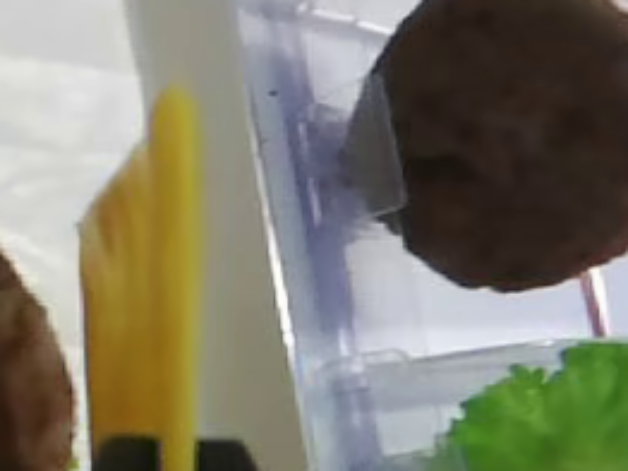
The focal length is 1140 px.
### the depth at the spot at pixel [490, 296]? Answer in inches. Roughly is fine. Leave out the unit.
16

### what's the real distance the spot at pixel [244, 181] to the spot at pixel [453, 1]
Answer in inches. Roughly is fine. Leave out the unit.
3

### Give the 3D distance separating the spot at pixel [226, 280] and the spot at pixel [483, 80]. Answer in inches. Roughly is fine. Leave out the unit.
4

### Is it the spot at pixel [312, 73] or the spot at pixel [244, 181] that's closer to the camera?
spot at pixel [244, 181]

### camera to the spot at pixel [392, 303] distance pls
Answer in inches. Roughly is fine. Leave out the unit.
14

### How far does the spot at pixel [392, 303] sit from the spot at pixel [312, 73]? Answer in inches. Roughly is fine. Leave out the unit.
3

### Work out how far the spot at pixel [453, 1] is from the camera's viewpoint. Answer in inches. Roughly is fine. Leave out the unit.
13

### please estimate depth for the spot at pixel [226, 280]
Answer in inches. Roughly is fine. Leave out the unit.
11

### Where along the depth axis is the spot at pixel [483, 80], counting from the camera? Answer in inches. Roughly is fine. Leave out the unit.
13

